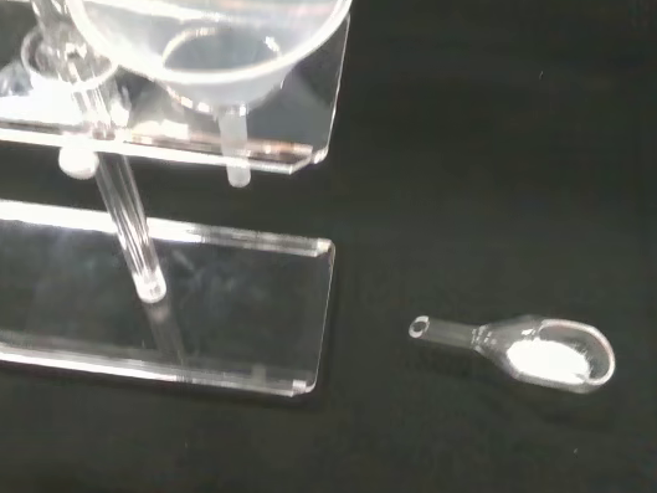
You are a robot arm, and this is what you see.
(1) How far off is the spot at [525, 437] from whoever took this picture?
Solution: 0.394 m
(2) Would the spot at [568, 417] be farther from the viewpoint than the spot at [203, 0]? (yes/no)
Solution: yes
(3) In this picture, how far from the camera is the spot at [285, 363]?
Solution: 0.410 m
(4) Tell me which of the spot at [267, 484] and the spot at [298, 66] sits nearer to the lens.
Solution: the spot at [298, 66]
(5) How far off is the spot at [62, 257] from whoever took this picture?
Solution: 0.441 m
